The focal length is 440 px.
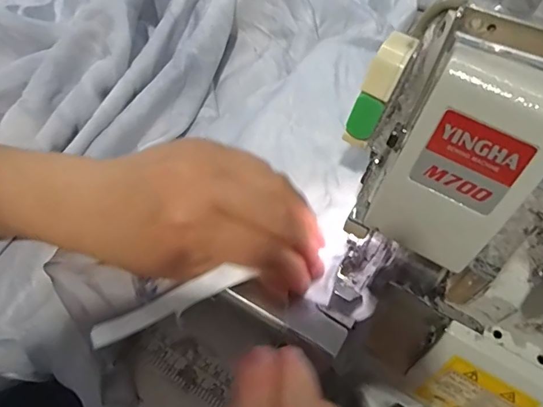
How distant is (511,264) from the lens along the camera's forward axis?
199 millimetres

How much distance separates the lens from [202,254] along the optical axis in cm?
20.8

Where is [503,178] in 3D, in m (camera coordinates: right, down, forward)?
(0.082, -0.009, 0.154)

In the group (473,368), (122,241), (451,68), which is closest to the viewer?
(451,68)

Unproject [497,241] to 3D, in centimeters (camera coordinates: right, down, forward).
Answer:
(9.4, 1.6, 18.3)

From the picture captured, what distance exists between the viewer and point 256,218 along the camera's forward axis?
0.705 feet

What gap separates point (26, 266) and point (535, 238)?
13.48 inches

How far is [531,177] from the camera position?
0.15m

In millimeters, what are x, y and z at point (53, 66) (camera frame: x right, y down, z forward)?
(-184, -116, 375)

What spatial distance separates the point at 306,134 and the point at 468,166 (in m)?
0.15

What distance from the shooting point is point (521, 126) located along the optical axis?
0.14 meters

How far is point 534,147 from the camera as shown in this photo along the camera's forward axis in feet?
0.48

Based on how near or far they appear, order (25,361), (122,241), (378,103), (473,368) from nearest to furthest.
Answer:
(378,103) → (122,241) → (473,368) → (25,361)

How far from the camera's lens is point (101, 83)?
0.37 meters

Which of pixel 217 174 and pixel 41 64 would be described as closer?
pixel 217 174

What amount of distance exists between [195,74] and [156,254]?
21.9 cm

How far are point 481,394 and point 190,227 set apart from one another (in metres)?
0.19

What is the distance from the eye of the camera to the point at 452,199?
168mm

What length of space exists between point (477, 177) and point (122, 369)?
0.27 meters

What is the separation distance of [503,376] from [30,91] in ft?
1.31

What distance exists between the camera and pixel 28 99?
0.37 m

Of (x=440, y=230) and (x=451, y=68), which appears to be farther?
(x=440, y=230)

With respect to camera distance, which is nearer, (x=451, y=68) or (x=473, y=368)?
(x=451, y=68)
